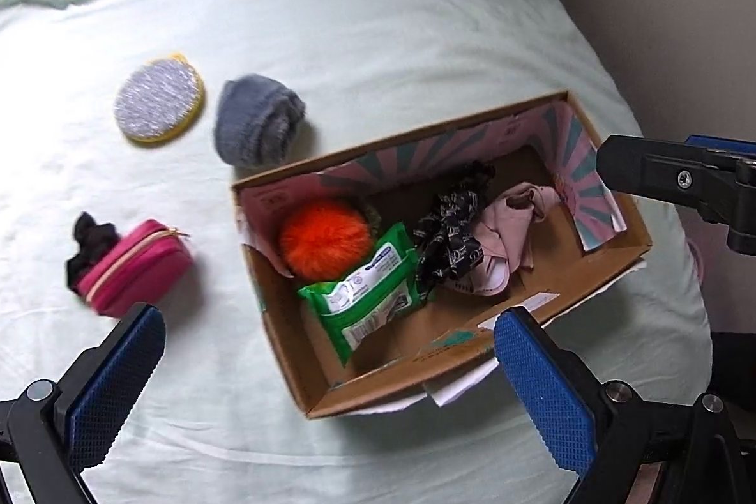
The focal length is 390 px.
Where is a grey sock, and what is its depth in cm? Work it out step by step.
Pixel: (261, 115)
Edge pixels: (247, 167), (269, 79)
Apparent size = sqrt((269 - 247)^2 + (167 - 79)^2) = 91 px
True size: about 8.5 cm
Depth = focal length * true size / apparent size = 390 * 8.5 / 91 = 36.4 cm
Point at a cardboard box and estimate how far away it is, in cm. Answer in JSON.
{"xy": [541, 140], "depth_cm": 37.7}
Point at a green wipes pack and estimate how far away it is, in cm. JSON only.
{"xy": [357, 305], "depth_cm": 29.9}
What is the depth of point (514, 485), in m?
0.262
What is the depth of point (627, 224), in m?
0.280
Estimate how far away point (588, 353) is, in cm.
31.7
